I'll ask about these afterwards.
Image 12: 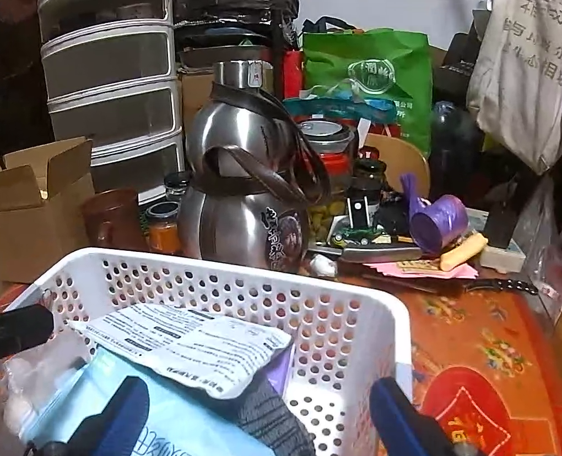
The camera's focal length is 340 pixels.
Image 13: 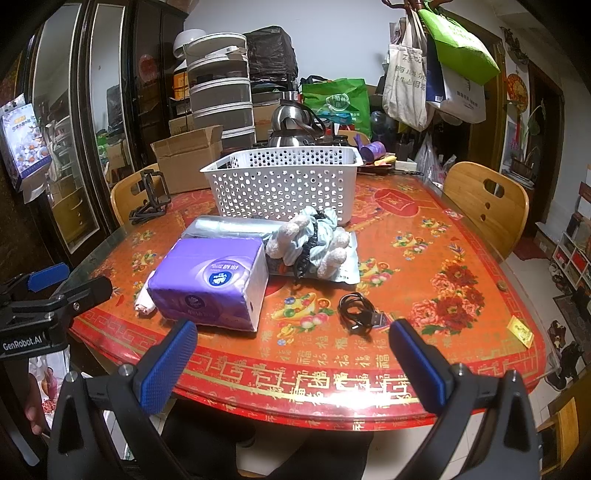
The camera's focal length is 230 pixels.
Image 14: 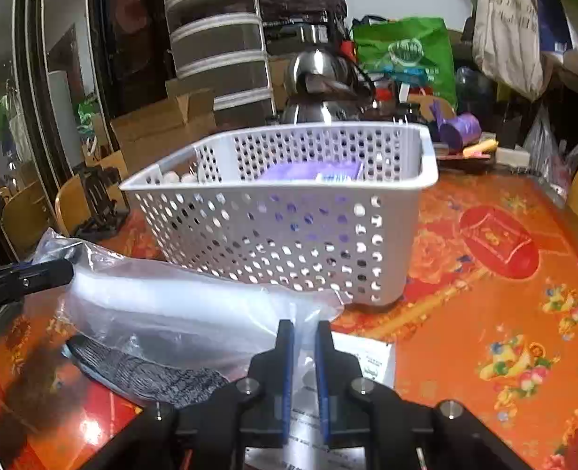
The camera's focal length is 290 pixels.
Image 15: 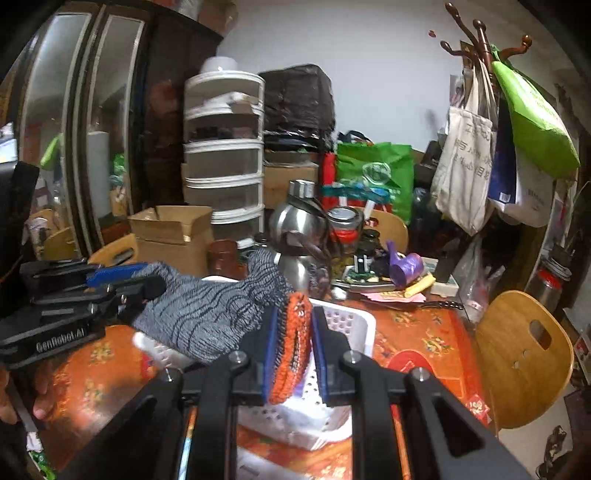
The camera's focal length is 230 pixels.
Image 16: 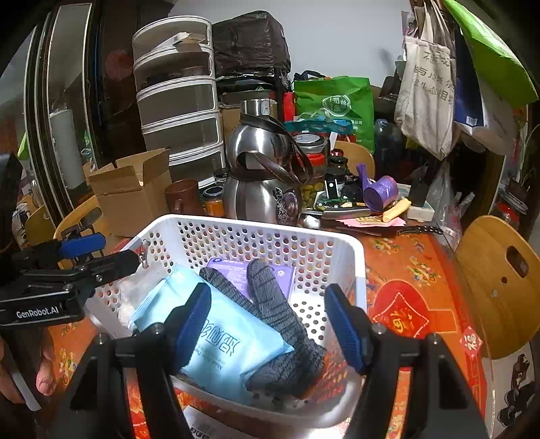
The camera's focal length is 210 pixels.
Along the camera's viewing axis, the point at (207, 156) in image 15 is 0.539 meters out.
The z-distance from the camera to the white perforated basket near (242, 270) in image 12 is 0.265 meters.
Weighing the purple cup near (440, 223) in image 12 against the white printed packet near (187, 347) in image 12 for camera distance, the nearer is the white printed packet.
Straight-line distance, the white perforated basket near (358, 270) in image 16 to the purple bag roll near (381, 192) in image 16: 0.332 meters.
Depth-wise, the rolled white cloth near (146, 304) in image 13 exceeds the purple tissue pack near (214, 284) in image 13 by 0.050 meters.
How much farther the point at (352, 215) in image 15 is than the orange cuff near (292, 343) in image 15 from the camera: 0.495 meters.
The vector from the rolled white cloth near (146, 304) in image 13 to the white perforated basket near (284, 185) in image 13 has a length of 0.289 meters.
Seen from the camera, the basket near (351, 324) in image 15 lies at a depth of 0.338 meters.
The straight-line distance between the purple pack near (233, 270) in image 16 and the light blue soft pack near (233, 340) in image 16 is 0.107 meters.
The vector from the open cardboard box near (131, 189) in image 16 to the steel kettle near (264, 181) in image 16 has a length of 0.299 meters.
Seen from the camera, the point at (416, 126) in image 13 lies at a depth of 0.756 meters.
